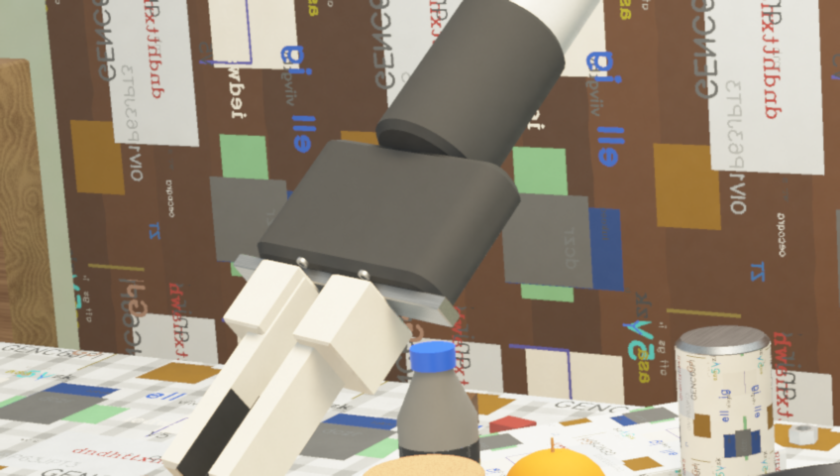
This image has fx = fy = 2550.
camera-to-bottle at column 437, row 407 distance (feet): 5.4
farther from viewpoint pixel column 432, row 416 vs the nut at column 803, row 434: nut at column 803, row 434
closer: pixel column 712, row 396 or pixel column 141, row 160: pixel column 712, row 396
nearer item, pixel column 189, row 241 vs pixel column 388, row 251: pixel column 388, row 251
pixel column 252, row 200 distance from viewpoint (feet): 8.3
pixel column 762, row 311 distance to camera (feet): 7.4
